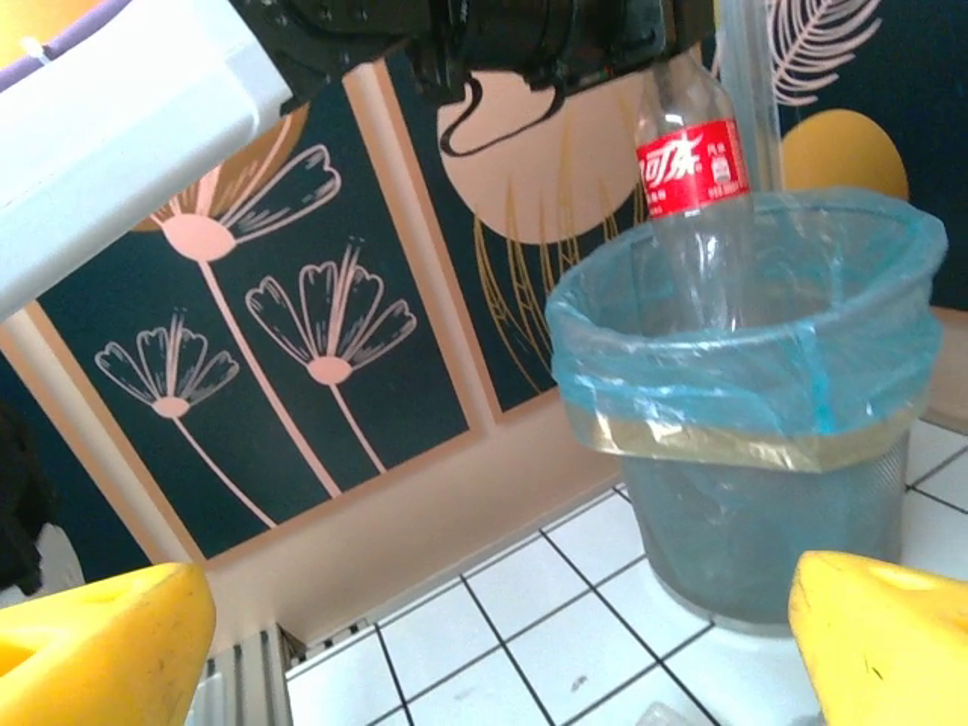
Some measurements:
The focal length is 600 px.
> How far forward until the jaws are level with the red-labelled Coke bottle seen at (687, 135)? I need it in centimetres.
Approximately 30.4 centimeters
> Up or down, and how much, to bring the fingers in line with the red label seen at (693, 167) in the wrist camera picture? I need it in centimetres.
2.3 centimeters up
> To point directly at the red-labelled Coke bottle seen at (687, 135), which way does the arm need to shift in the wrist camera view, upward or downward?
Up
> Looking down from my wrist, is the bin seen at (758, 439) off to my left?
No
> Could you tell me how far to the left or right the red label seen at (693, 167) is from the fingers? I need it in centimetres.
12.1 centimeters right
> How far is the red-labelled Coke bottle seen at (687, 135) displaced sideways from the gripper fingers? I need it in centimetres.
11.6 centimeters right
> What's the camera's distance to the bin seen at (758, 439)? I need it in centimetres.
Approximately 35.8 centimeters
